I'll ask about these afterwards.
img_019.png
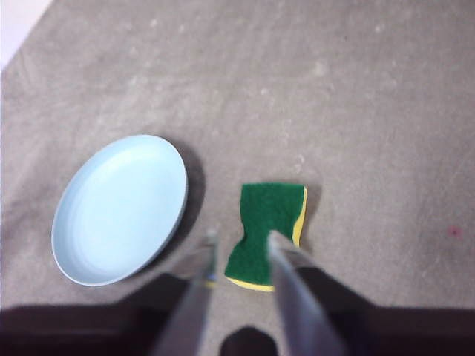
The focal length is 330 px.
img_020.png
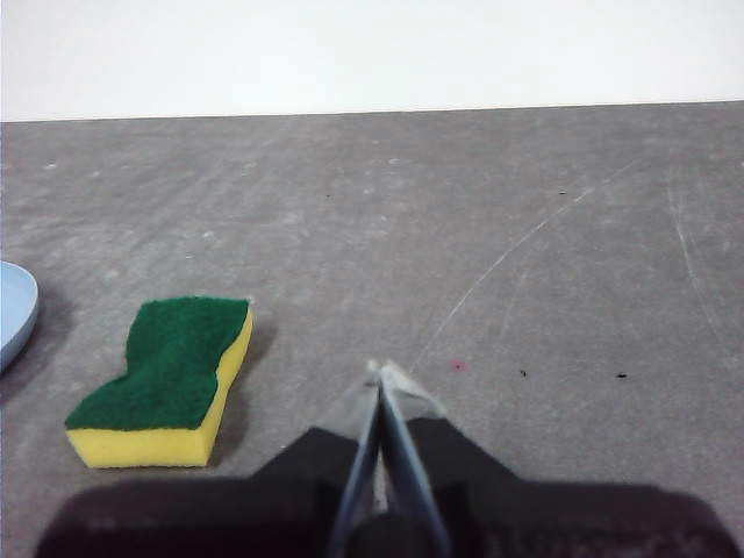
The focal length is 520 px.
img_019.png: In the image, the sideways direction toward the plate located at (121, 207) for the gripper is left.
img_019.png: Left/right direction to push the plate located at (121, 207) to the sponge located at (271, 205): right.
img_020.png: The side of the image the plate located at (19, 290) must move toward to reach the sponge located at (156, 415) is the right.
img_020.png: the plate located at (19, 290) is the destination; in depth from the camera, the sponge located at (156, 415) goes farther
